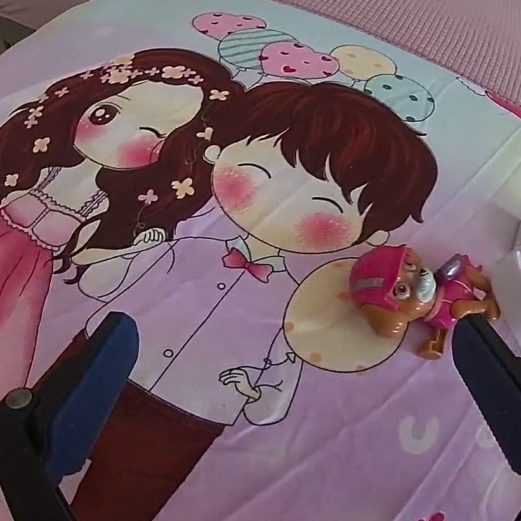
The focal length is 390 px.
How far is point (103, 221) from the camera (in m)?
0.197
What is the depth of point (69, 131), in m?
0.228
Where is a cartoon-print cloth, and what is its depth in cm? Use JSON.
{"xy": [370, 480], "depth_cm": 13.8}
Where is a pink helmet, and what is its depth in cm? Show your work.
Position in the image: (377, 270)
Endpoints: (371, 304), (381, 246)
Size in the image = sqrt((381 - 371)**2 + (304 - 246)**2) = 59 px
Physical size ~ 2.7 cm
Depth = focal length * physical size / size in the image = 390 * 2.7 / 59 = 17.8 cm
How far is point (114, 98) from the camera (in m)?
0.247
